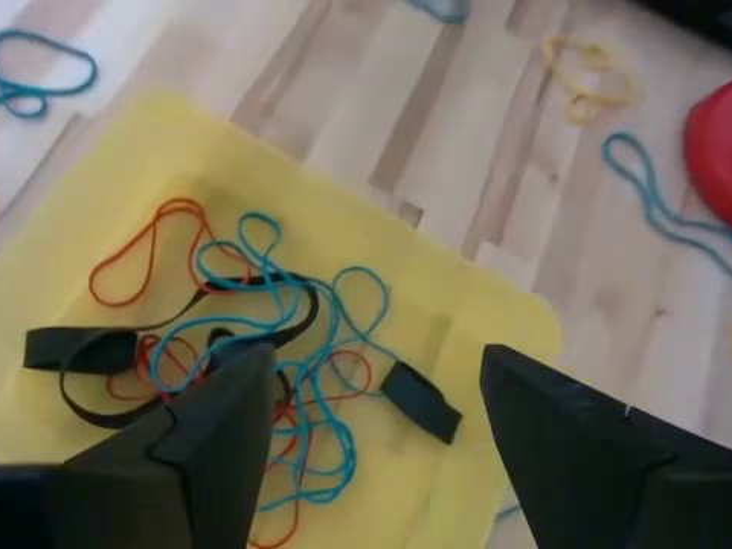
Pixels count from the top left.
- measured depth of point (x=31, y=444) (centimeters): 24
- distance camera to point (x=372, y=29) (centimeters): 38
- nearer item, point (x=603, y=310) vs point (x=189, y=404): point (x=189, y=404)
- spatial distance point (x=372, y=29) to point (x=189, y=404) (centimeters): 37
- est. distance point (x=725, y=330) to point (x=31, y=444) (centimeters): 44
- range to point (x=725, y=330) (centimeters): 36
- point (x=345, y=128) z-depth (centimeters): 35
